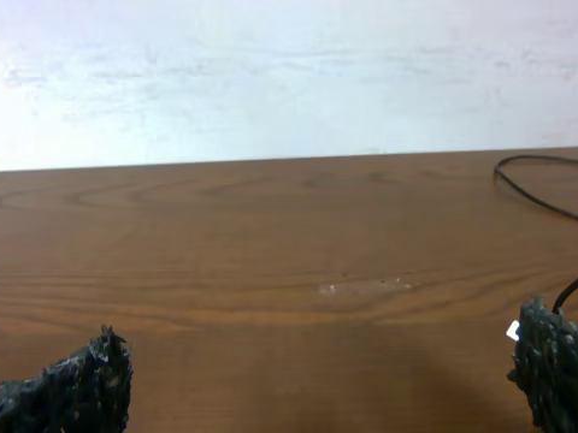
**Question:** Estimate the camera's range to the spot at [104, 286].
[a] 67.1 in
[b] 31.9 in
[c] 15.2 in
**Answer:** c

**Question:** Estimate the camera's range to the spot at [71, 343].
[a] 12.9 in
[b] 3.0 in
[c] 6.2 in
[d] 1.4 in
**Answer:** a

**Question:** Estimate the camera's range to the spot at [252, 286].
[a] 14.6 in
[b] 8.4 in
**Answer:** a

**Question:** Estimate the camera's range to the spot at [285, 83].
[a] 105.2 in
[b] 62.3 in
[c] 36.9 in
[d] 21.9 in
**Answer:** d

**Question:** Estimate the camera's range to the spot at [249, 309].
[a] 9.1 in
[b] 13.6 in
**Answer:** b

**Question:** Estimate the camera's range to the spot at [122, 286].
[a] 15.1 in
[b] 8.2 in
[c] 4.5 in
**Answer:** a

